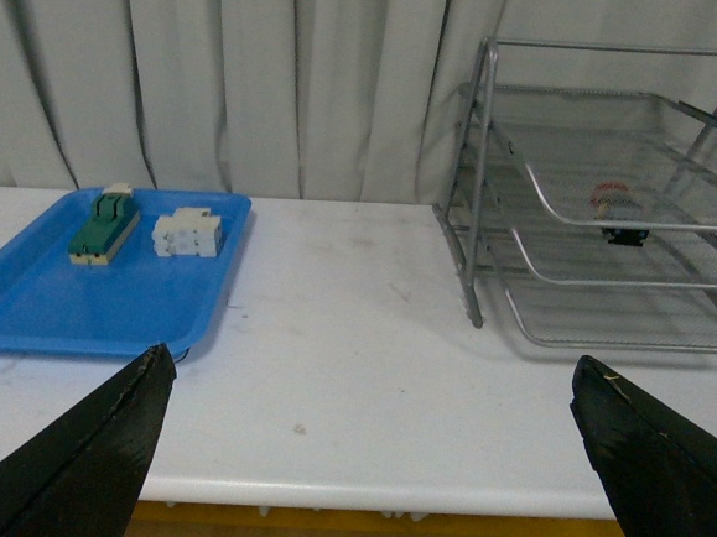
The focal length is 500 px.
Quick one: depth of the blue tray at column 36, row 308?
51.5 cm.
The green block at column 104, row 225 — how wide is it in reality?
5.6 cm.
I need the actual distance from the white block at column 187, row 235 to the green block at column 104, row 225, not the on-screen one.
10.9 cm.
